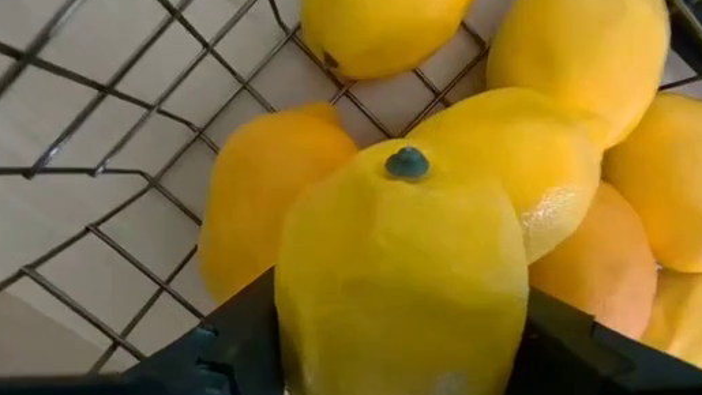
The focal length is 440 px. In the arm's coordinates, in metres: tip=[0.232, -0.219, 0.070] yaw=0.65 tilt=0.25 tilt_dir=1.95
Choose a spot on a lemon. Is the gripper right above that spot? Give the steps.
Lemon: pixel (402, 296)
Spot straight below the gripper: (377, 287)
Offset right in the image: about -0.002 m
Offset up in the image: about 0.009 m, ignoring height (the point only appears below the landing spot because of the viewpoint)
Image right, in the arm's axes = (cos(yaw), sin(yaw)) = (cos(0.65), sin(0.65)) = (0.796, 0.605)
Image up, in the arm's axes = (-sin(yaw), cos(yaw)) = (-0.605, 0.796)
Move = offset right * image right + offset up * image up = -0.002 * (0.796, 0.605) + 0.009 * (-0.605, 0.796) = (-0.007, 0.006) m
New position = tip + move = (0.232, -0.219) + (-0.007, 0.006) = (0.225, -0.213) m
Distance to move = sqrt((-0.007)^2 + 0.006^2) = 0.009 m
Lined up (within 0.02 m)? 0.009 < 0.02, so yes
